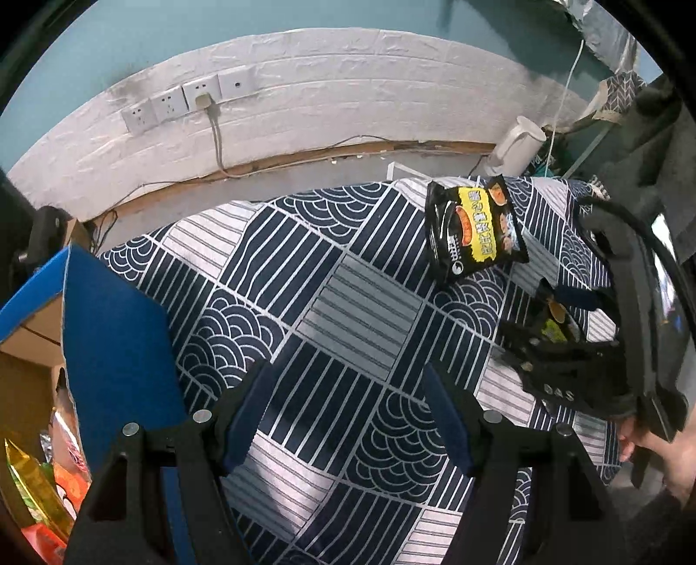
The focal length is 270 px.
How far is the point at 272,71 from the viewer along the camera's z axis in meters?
0.430

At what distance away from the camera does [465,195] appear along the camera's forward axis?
19.3 cm

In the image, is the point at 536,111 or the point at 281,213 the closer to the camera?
the point at 281,213

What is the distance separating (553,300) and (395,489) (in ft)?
0.699

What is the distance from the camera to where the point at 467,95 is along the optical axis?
0.582m

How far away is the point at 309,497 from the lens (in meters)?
0.133

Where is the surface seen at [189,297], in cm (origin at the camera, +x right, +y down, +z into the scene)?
(-12.3, 0.3, 18.3)

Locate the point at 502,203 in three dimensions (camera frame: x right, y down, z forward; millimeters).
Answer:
(142, -82, 203)

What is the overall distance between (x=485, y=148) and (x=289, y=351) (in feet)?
3.410

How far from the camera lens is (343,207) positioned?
20.4 cm

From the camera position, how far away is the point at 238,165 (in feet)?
2.181

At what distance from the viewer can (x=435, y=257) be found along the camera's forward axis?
0.670 ft

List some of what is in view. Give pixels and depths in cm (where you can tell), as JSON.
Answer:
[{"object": "blue cardboard box", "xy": [109, 339]}, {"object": "white kettle", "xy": [518, 144], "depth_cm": 60.8}]

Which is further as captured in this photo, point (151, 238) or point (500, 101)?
point (500, 101)

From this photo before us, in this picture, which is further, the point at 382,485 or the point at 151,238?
the point at 151,238

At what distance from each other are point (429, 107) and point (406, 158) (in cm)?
19.1

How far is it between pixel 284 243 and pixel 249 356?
8.4 cm

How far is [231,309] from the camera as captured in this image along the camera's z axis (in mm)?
176
